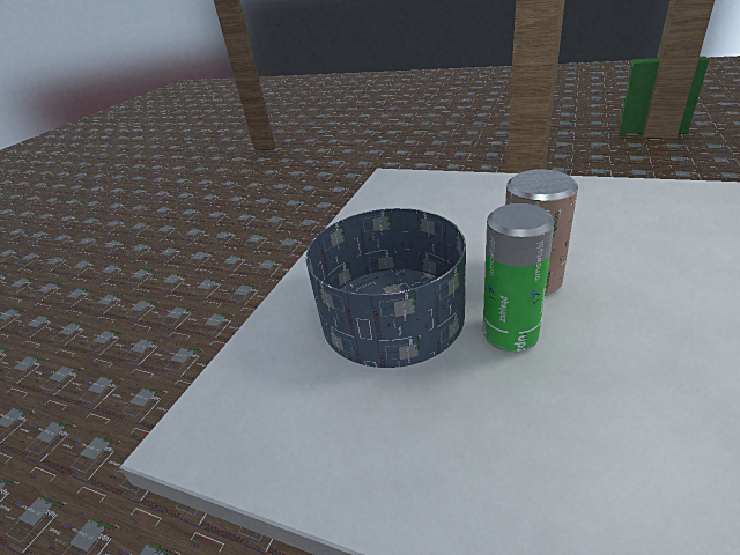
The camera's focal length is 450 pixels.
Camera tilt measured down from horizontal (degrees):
35
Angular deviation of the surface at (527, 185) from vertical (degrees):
90
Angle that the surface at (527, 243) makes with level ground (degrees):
90
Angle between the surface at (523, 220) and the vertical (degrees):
90
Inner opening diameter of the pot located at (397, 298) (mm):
153
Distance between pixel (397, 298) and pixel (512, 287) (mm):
98
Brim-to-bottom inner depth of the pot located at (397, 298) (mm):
82
